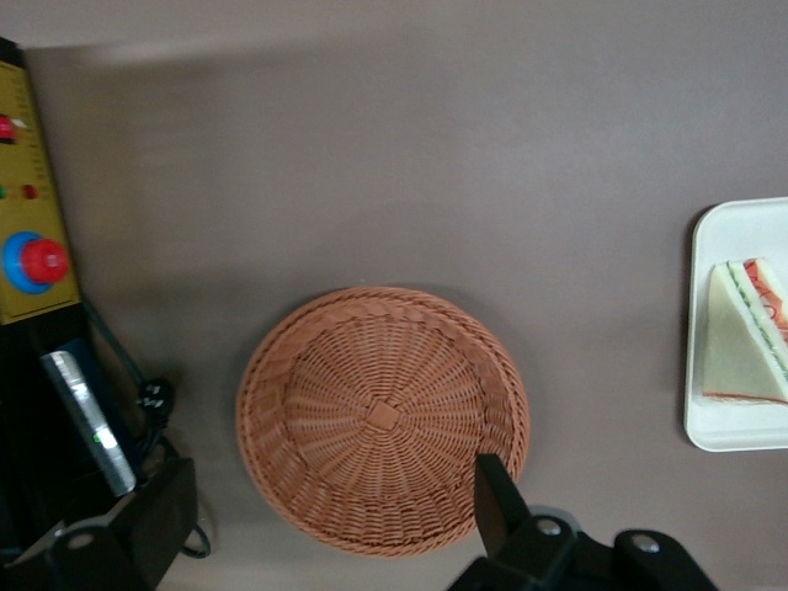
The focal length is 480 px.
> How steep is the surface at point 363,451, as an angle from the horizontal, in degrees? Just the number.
2
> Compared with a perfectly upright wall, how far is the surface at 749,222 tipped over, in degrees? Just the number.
89
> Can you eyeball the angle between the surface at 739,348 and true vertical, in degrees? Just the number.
9
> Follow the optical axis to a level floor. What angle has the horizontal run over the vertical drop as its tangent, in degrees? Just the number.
12
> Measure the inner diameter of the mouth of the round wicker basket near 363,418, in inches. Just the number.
10.8
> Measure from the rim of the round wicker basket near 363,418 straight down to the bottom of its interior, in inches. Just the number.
1.7
